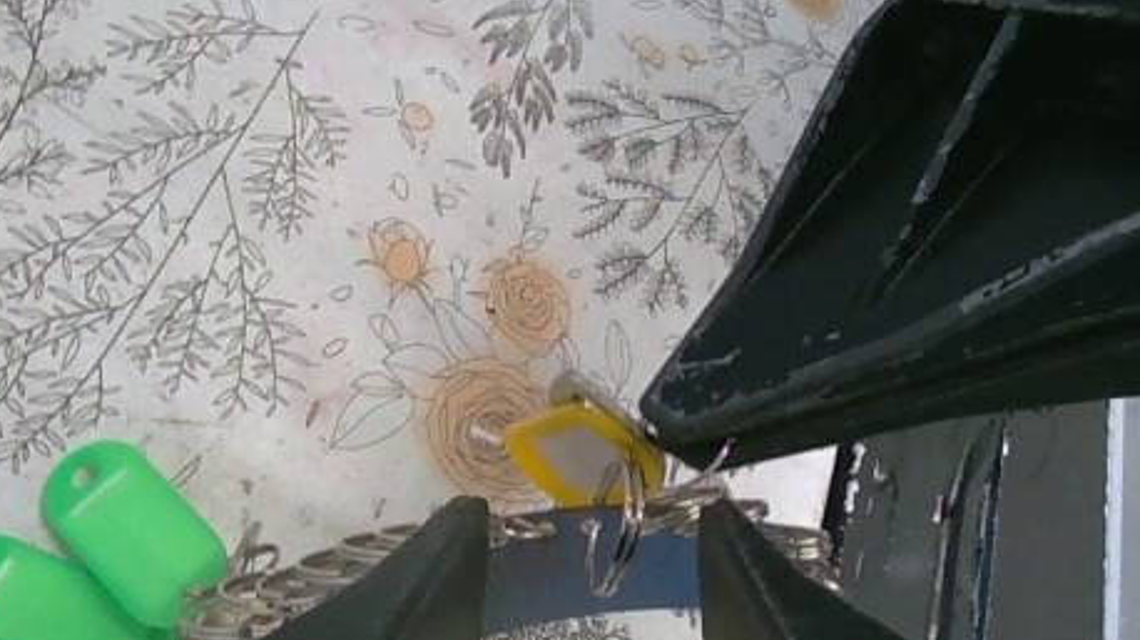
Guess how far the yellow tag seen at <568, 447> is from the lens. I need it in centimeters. 16.7
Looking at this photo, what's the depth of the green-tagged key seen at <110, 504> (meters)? 0.195
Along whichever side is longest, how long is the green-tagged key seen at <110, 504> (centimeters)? 3.8
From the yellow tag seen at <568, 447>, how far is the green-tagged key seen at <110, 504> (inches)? 3.9
